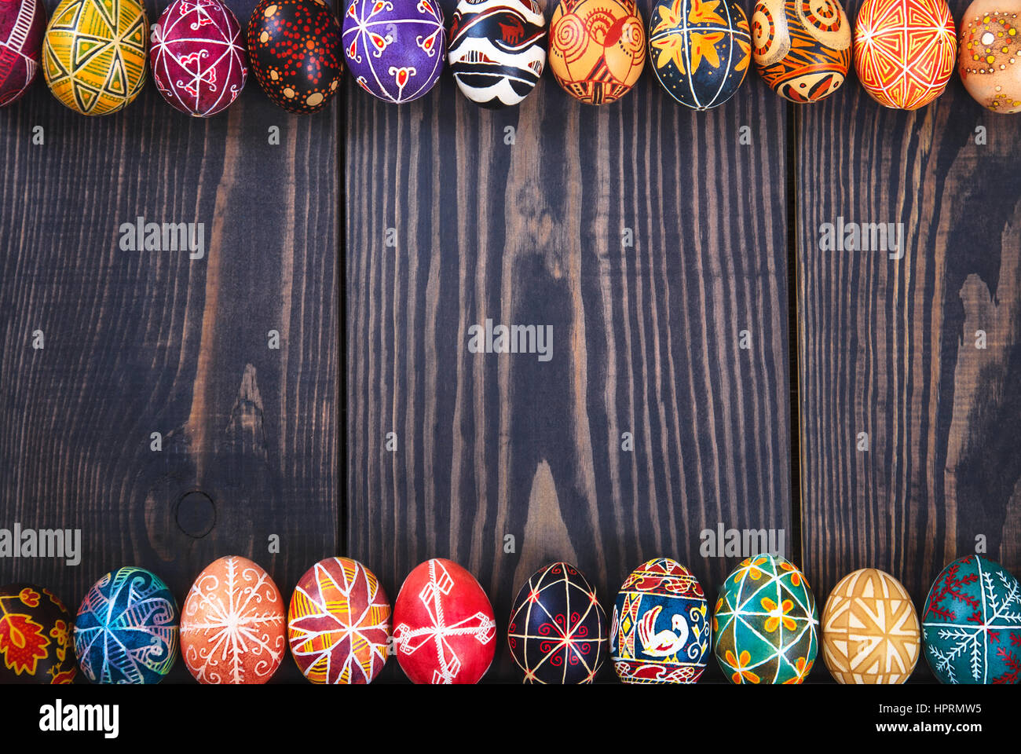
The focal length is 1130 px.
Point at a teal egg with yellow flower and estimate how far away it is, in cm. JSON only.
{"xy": [766, 624], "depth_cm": 48.5}
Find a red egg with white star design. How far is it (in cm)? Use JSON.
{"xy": [443, 625], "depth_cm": 48.9}
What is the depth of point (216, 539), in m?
0.53
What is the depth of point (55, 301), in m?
0.53
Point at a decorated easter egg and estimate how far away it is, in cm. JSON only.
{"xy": [233, 624], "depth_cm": 48.9}
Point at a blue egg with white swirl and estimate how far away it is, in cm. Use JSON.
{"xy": [126, 628], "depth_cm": 48.9}
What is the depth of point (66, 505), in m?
0.53
